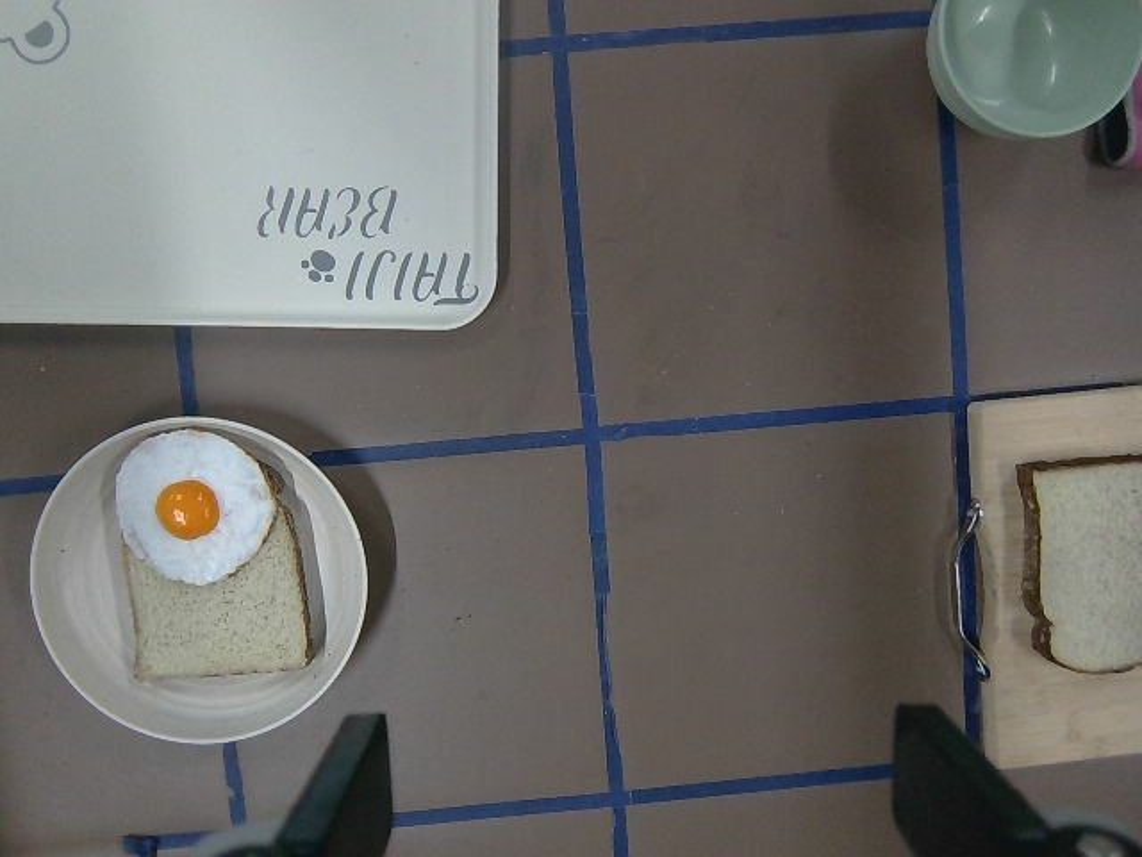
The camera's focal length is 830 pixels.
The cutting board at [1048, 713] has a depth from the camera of 531 mm.
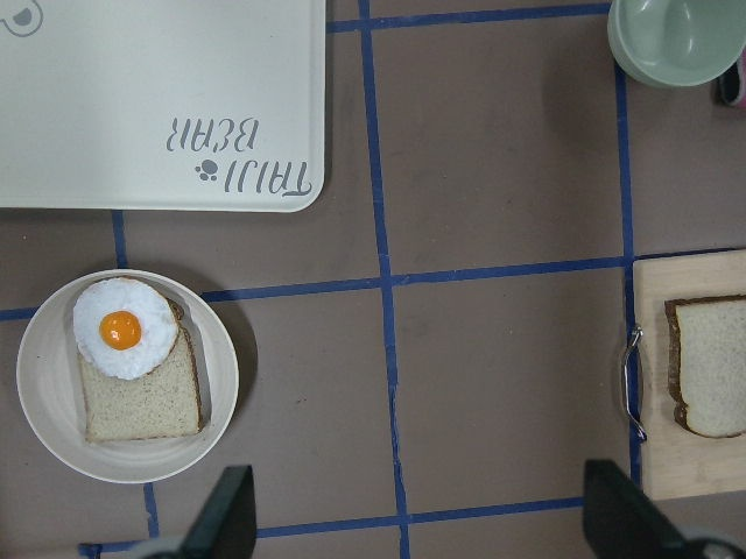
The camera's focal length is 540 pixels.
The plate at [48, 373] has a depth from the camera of 503 mm.
